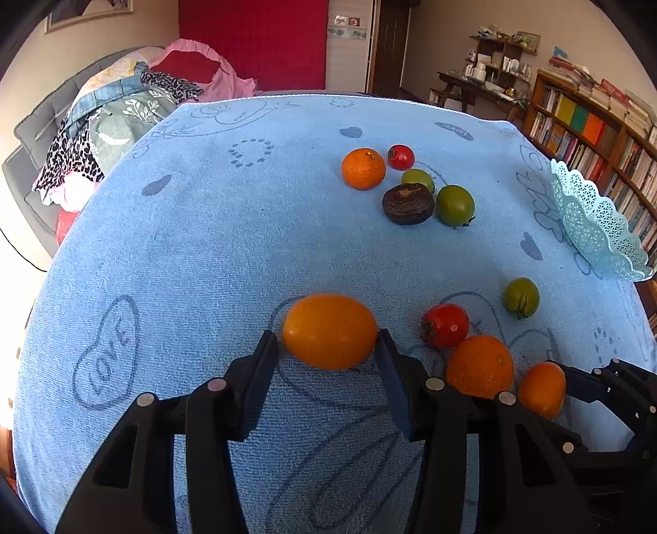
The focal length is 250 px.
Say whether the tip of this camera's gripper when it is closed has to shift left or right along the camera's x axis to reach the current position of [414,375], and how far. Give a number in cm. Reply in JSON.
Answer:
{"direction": "right", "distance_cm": 3.3}

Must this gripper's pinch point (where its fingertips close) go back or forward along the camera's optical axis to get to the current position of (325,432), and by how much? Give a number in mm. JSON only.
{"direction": "back", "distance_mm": 28}

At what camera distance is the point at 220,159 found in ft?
0.765

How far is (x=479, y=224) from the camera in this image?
0.203 meters

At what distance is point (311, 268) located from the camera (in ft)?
0.524

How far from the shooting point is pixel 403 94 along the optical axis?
377.4 cm

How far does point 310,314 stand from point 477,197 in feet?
0.758

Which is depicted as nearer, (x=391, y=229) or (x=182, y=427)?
(x=182, y=427)

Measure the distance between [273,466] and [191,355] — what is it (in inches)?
2.82

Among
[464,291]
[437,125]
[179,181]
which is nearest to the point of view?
[464,291]

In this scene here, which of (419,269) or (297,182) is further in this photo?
(297,182)

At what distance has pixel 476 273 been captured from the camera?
0.552 ft

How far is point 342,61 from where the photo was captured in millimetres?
2365

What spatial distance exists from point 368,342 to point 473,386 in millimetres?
58

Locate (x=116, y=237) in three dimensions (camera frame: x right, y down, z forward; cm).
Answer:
(-18.0, -2.9, 16.1)

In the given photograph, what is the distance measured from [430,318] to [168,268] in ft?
0.551

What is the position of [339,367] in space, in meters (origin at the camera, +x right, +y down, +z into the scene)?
(0.006, 0.042, 0.105)

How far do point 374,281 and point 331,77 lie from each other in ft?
11.142

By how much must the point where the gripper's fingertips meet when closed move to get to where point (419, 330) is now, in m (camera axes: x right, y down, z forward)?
(0.056, 0.000, 0.010)

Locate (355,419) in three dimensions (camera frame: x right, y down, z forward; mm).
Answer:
(14, 73, 109)

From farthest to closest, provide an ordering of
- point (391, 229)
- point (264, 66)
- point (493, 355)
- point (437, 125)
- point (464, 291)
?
point (264, 66)
point (437, 125)
point (391, 229)
point (464, 291)
point (493, 355)

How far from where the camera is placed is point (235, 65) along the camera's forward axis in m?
2.036

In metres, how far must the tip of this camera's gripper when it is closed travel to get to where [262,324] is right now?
0.035

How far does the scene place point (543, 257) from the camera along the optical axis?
0.607 feet

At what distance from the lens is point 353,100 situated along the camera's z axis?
41.3 centimetres

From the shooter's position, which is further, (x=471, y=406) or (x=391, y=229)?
(x=391, y=229)

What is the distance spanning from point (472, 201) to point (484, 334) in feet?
0.363
